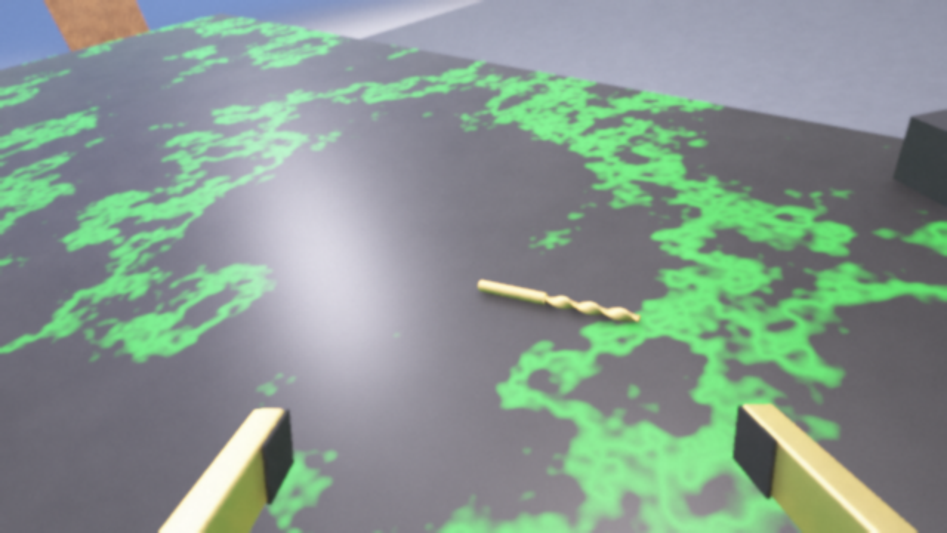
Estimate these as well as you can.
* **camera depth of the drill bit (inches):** 9.8
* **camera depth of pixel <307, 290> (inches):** 11.5
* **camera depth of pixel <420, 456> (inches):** 7.7
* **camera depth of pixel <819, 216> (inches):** 10.8
